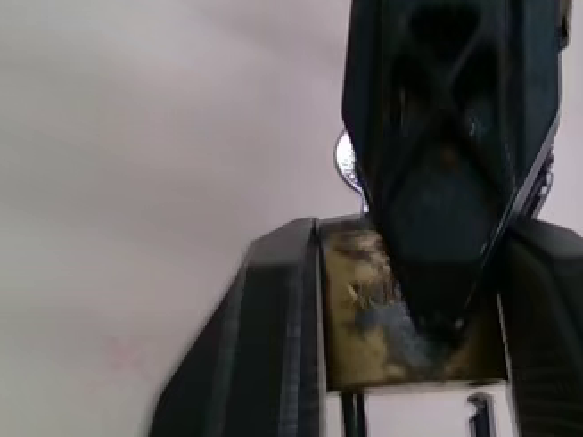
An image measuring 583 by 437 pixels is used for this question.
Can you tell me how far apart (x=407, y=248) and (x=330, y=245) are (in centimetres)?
1.1

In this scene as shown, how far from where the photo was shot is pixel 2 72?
7.02 inches

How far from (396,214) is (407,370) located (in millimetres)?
20

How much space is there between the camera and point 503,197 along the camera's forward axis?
84 mm

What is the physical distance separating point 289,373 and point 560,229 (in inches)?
1.60

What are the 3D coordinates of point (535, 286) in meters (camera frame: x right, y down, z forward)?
(0.027, 0.007, 0.076)

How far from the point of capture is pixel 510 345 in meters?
0.09

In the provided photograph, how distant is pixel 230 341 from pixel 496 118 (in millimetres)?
42

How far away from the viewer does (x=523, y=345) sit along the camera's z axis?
0.262 feet

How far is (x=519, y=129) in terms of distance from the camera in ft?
0.28

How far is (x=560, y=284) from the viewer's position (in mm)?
72

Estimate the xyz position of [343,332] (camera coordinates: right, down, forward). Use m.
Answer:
(0.007, 0.015, 0.091)

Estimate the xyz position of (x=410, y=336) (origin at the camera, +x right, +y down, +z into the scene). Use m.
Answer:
(0.015, 0.015, 0.089)

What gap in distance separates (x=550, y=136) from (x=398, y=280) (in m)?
0.03

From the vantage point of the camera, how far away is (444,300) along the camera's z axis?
8.6cm

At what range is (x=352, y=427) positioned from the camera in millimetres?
92

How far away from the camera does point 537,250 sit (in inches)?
3.11
